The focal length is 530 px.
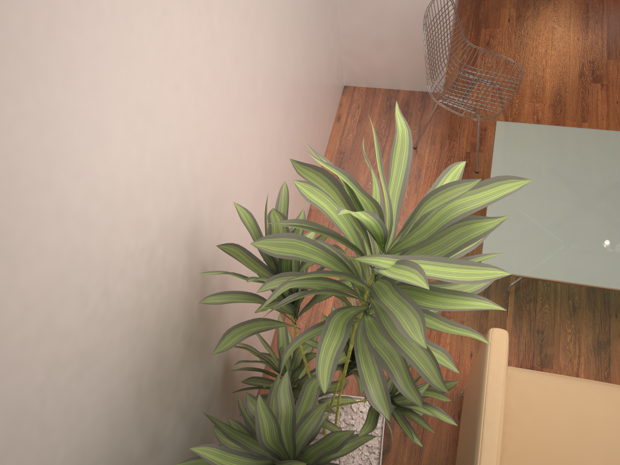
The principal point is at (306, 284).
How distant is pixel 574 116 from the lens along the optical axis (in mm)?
3546

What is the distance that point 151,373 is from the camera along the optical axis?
5.58 feet

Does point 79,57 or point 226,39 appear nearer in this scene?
point 79,57

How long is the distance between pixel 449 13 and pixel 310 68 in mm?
997

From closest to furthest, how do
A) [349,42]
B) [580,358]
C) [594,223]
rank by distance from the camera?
1. [594,223]
2. [580,358]
3. [349,42]

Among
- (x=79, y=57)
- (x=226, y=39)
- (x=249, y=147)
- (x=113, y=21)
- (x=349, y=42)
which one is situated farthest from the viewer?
(x=349, y=42)

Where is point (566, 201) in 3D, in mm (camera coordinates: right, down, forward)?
(1270, -405, 2607)

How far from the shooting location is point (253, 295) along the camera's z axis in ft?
6.13

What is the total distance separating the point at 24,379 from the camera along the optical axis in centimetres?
115

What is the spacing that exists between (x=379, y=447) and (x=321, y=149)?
198 centimetres

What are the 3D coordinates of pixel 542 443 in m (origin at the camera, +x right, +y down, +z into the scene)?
(0.99, 0.67, 2.25)

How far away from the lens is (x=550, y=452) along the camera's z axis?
7.30ft

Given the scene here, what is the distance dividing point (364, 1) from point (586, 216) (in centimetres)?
188

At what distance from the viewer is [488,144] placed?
3.53m

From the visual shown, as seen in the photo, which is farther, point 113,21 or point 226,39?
point 226,39

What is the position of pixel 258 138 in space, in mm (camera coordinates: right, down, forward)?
(-208, -634, 2328)

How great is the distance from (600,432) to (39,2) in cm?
241

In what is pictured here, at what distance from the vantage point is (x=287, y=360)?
2352 mm

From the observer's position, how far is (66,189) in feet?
3.88

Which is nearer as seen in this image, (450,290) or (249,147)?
(450,290)

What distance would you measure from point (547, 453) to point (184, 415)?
1.49 m

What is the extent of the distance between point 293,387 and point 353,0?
245 cm

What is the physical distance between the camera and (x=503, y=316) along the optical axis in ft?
9.72
